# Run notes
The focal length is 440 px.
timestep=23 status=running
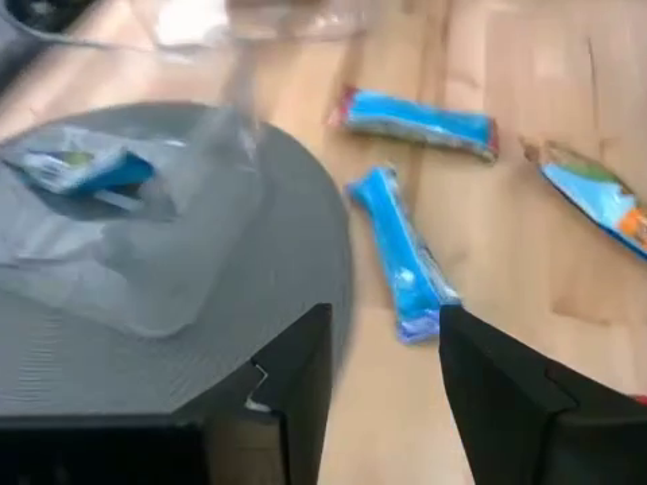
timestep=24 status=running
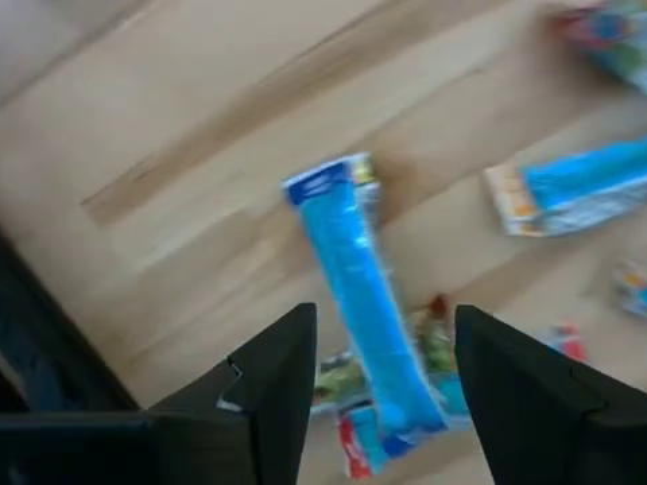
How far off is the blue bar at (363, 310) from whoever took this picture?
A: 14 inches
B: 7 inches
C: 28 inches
B
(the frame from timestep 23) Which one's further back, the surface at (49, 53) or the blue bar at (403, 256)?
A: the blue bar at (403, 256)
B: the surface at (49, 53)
B
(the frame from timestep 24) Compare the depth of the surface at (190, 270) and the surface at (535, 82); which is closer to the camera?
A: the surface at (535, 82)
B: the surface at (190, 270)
A
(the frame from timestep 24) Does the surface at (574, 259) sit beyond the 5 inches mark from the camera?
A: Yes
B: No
A
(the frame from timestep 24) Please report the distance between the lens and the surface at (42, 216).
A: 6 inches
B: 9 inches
B
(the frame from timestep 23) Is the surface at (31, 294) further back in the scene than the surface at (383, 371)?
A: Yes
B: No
A
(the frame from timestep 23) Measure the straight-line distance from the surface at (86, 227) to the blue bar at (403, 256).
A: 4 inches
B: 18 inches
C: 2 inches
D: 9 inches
D
